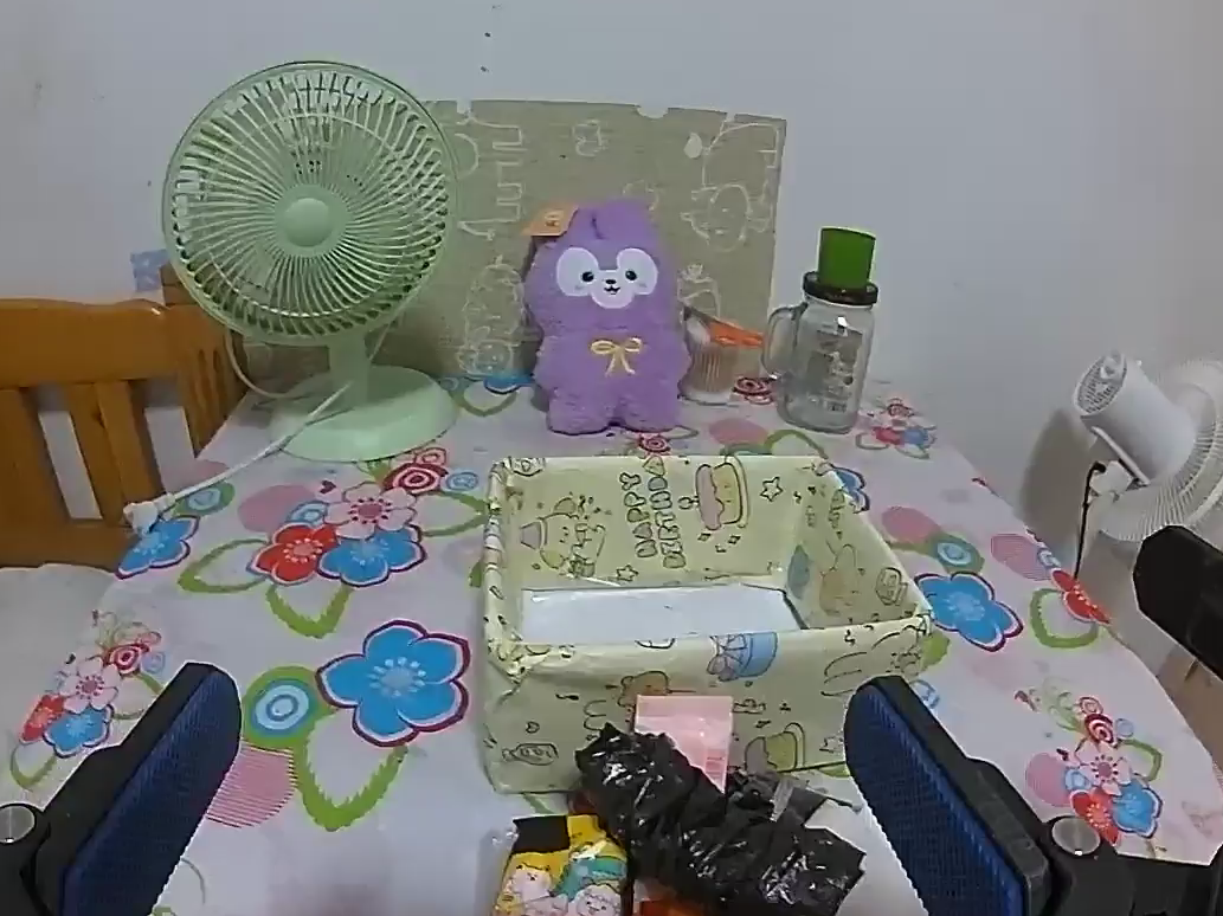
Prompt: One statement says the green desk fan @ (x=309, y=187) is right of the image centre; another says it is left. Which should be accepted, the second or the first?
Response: the second

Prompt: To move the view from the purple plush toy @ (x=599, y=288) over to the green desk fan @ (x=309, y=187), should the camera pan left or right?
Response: left

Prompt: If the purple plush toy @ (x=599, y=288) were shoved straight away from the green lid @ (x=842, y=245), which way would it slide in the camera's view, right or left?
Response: left

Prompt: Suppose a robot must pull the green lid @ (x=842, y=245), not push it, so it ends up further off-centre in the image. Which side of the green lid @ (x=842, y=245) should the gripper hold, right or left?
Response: right

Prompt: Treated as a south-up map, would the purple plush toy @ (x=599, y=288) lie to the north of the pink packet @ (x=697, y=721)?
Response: no

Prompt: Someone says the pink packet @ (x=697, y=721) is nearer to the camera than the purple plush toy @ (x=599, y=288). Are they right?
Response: yes

